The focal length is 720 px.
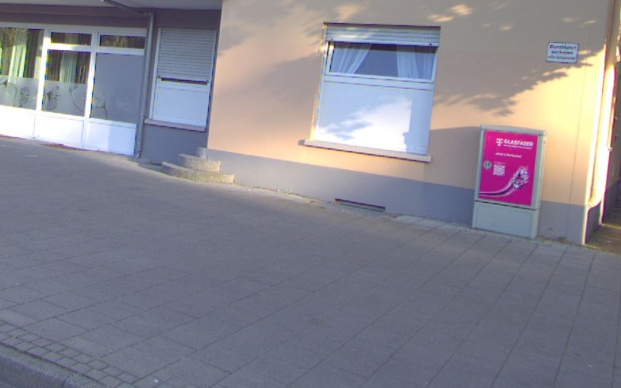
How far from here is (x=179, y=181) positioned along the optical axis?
1138 cm

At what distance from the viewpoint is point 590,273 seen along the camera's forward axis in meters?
8.34

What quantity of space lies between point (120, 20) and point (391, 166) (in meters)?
7.09

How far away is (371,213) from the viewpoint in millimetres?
10700

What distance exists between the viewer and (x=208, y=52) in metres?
13.7

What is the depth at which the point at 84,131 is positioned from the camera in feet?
49.7

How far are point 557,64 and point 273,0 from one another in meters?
4.22

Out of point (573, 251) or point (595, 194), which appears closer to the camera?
point (573, 251)

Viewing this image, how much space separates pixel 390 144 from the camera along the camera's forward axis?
11047mm

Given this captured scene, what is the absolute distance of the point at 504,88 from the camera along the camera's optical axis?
10.3 m

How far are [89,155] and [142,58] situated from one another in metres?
2.34

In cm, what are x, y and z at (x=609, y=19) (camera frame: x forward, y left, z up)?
(989, -374, 217)

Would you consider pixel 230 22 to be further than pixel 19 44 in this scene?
No

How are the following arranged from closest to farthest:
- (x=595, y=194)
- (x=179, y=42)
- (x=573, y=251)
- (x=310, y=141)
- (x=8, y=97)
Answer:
(x=573, y=251)
(x=595, y=194)
(x=310, y=141)
(x=179, y=42)
(x=8, y=97)

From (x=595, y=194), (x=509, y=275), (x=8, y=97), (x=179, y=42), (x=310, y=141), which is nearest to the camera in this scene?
(x=509, y=275)

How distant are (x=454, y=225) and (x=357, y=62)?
278 cm

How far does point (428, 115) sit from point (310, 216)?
2446 mm

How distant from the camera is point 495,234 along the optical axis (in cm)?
999

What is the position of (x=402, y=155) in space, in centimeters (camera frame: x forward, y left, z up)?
(1077, -128, 55)

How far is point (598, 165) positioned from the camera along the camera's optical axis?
1037cm

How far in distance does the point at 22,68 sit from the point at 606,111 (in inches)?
490

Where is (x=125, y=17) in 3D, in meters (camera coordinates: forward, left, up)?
(14.31, 3.83, 3.53)

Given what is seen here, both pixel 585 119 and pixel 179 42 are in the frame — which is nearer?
pixel 585 119
